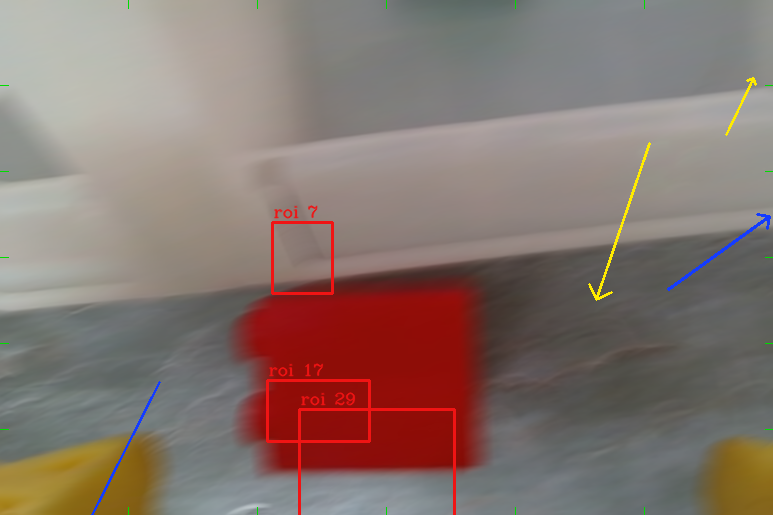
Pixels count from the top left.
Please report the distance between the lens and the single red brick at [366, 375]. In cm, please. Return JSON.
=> {"answer_cm": 9.6}
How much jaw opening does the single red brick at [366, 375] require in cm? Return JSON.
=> {"answer_cm": 3.8}
